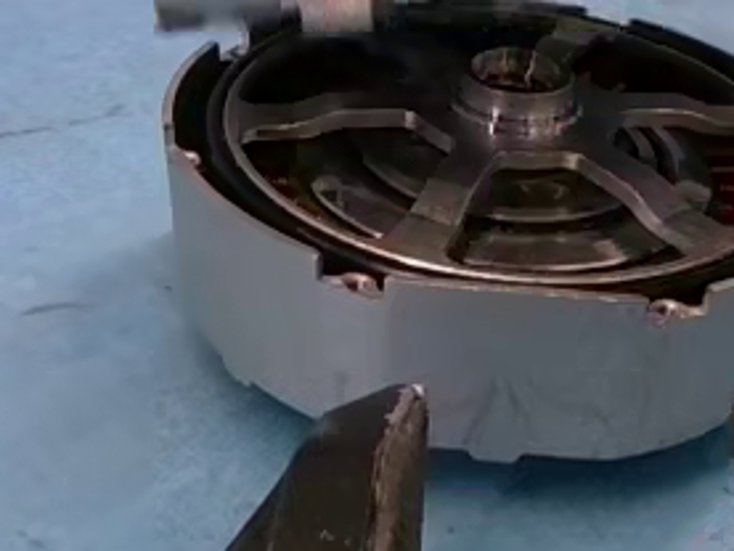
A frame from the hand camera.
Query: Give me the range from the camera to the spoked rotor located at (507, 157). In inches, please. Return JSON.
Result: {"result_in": 5.4}
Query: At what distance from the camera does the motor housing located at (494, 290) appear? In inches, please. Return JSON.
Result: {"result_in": 4.4}
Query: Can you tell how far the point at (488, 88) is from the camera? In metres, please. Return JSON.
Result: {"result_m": 0.143}
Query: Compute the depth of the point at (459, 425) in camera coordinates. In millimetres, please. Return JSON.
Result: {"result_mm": 121}
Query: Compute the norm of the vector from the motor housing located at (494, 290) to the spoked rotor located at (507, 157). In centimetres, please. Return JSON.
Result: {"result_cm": 3.1}
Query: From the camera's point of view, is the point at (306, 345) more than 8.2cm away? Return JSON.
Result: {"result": true}
